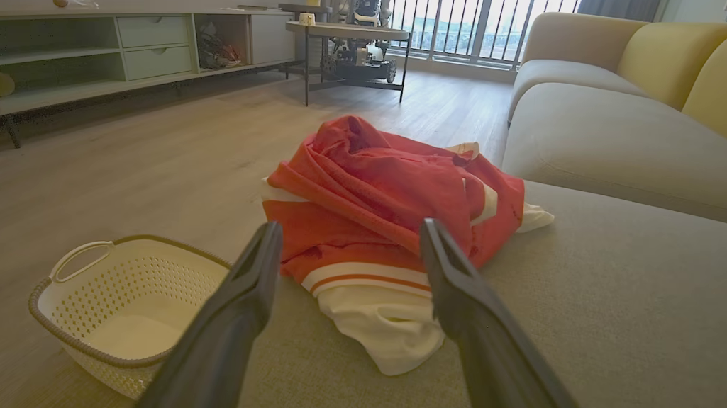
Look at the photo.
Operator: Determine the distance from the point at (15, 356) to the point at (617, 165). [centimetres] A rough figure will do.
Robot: 117
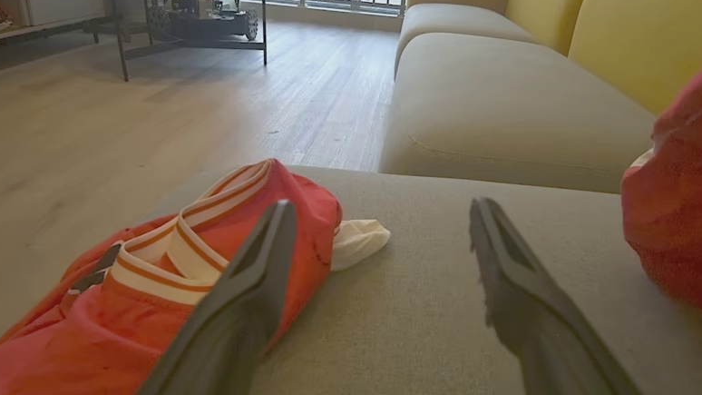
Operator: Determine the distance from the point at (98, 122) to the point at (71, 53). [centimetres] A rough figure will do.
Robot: 112
